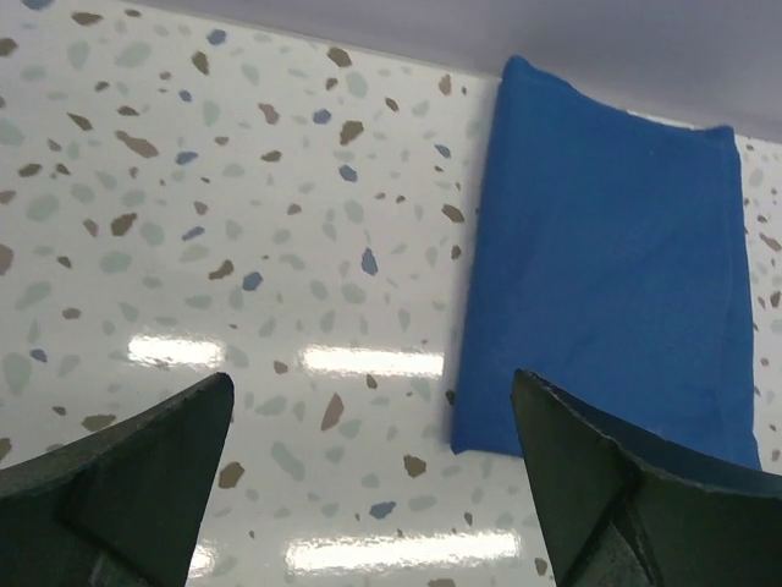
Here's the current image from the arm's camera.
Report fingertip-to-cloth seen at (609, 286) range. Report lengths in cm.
about 33.8 cm
